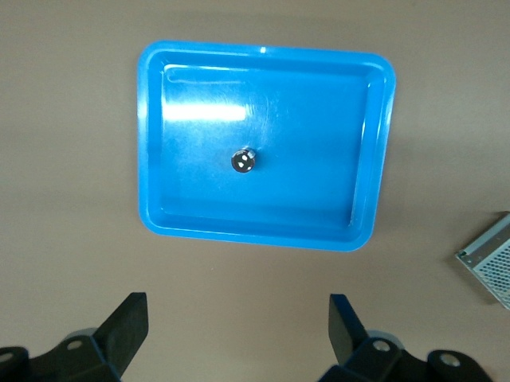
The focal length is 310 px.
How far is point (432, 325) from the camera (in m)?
0.492
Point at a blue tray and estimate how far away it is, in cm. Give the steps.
Location: (307, 111)
Endpoints: (139, 136), (384, 154)
Apparent span = sqrt((384 - 139)**2 + (154 - 136)**2) = 246 px
Actual span ~ 33.1 cm
Depth = focal length * actual span / apparent span = 310 * 33.1 / 246 = 41.7 cm
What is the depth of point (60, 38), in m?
0.422
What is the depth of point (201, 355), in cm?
52.1
